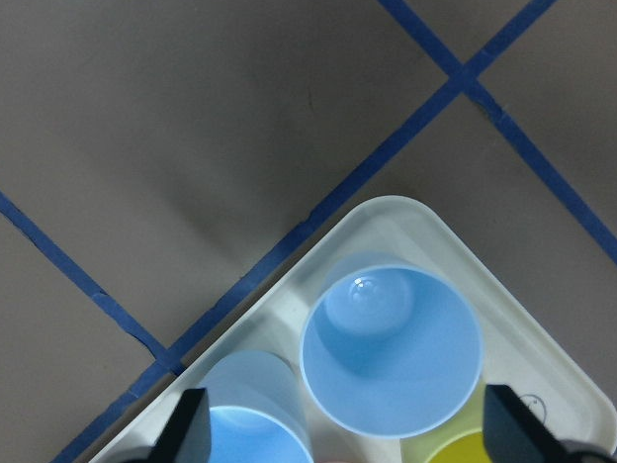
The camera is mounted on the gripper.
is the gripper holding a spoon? No, no spoon in view.
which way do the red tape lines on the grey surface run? Tape's blue, not red; it runs diagonally.
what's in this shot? Light blue cups and a yellow one sit in an off-white tray on a grey surface marked with blue tape, with dark gripper fingers at the bottom edge.
Give the depth of the corner blue cup @ [392, 355] relative to the camera. Answer in inches. No need to be exact. Number only. 10
